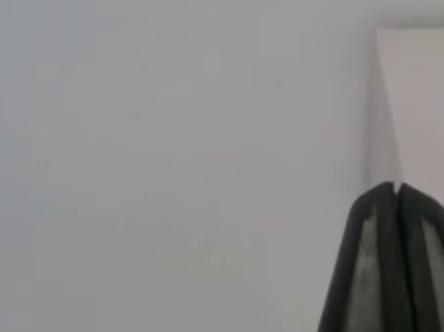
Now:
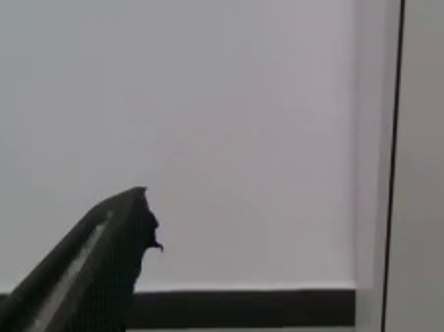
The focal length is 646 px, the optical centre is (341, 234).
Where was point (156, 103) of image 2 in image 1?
[177, 330]
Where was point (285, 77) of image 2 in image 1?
[297, 310]
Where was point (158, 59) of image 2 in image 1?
[179, 300]
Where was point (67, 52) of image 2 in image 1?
[96, 296]
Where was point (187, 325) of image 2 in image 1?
out of view
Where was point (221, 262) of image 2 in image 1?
out of view
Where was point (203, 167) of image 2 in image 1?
out of view
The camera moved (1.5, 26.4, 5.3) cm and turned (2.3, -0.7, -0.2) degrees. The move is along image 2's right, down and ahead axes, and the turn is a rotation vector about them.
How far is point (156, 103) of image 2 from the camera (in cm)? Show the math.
In image 1: (177, 330)
Lens distortion: small
Without the rotation = (177, 330) rotated by (-2.3, 0.7, 0.2) degrees = (184, 356)
Disparity in y = 356 - 103 = 253 px
Pixels from centre = 356 - 234 = 122 px
Depth = (focal length * move down - pixels from centre * move ahead) / disparity = (646 * 26.4 - 122 * 5.3) / 253 = (17054.4 - 646.6) / 253 = 16407.8 / 253 = 64.9 cm
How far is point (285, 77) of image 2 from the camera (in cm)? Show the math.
In image 1: (297, 310)
Lens distortion: small
Without the rotation = (297, 310) rotated by (-2.3, 0.7, 0.2) degrees = (304, 336)
Disparity in y = 336 - 77 = 259 px
Pixels from centre = 336 - 234 = 102 px
Depth = (focal length * move down - pixels from centre * move ahead) / disparity = (646 * 26.4 - 102 * 5.3) / 259 = (17054.4 - 540.6) / 259 = 16513.8 / 259 = 63.8 cm
